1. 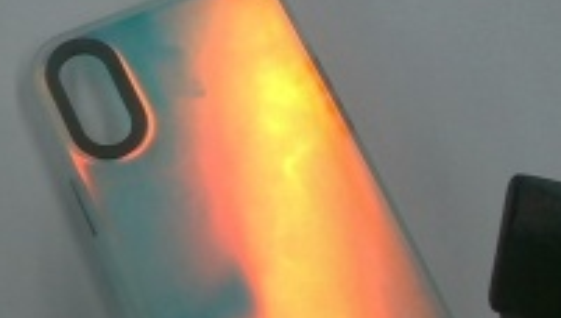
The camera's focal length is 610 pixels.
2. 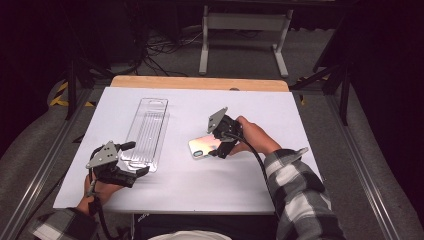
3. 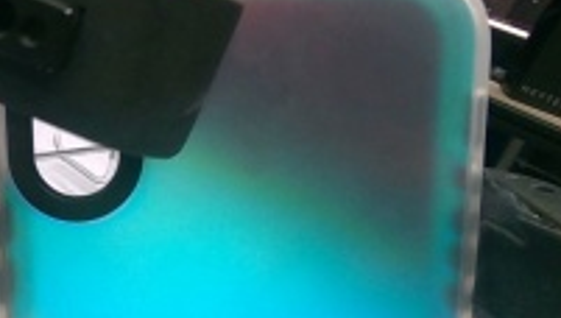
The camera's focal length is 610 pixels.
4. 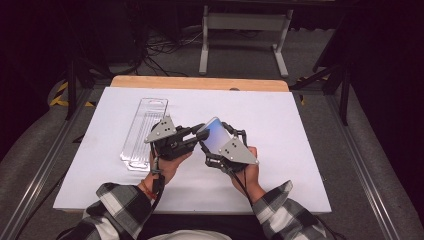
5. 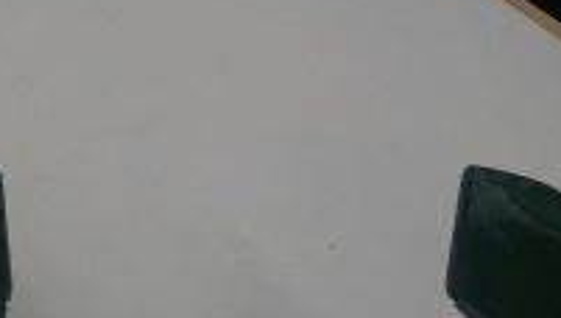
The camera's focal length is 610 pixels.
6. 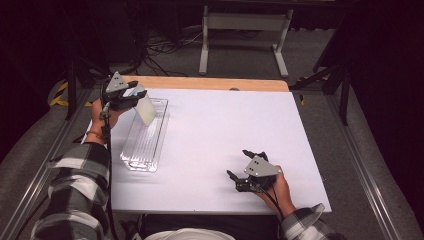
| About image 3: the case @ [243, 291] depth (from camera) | 8.1 centimeters |
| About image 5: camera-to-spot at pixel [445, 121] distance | 28.8 centimeters |
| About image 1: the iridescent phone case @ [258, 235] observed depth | 16.3 centimeters |
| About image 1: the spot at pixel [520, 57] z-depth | 20.6 centimeters |
